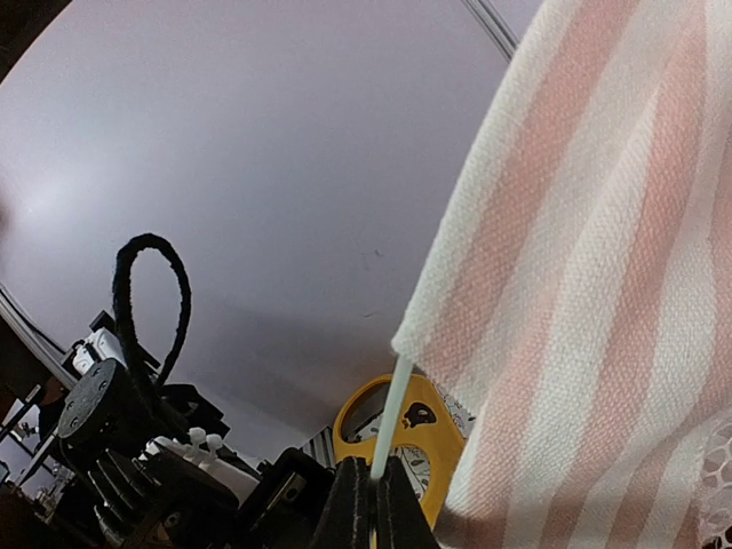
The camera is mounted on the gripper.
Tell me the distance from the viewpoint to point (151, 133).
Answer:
53.7 cm
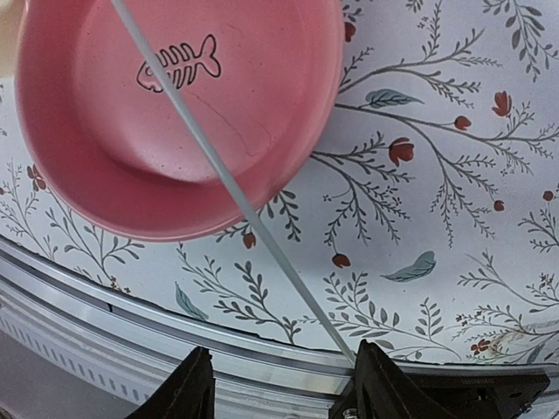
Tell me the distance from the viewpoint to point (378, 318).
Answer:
14.7 cm
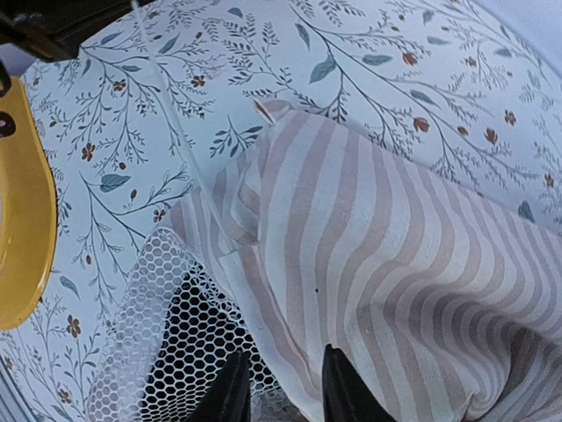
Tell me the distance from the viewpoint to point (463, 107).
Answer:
23.1 cm
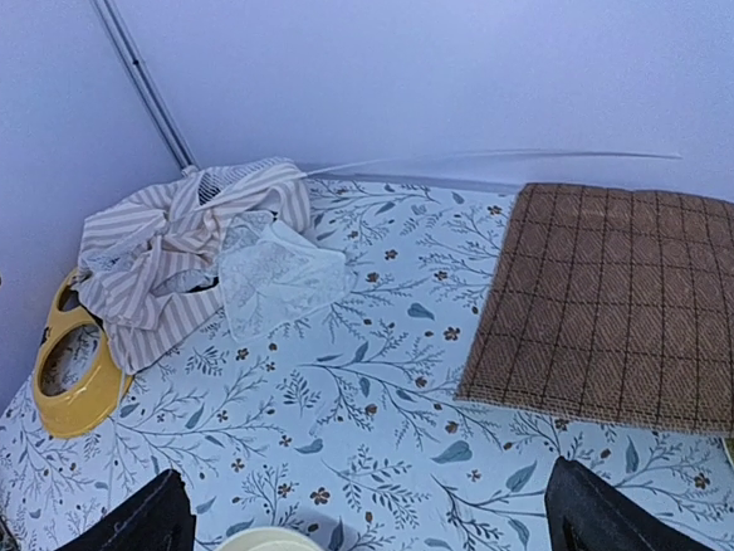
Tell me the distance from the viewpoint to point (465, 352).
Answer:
40.0 cm
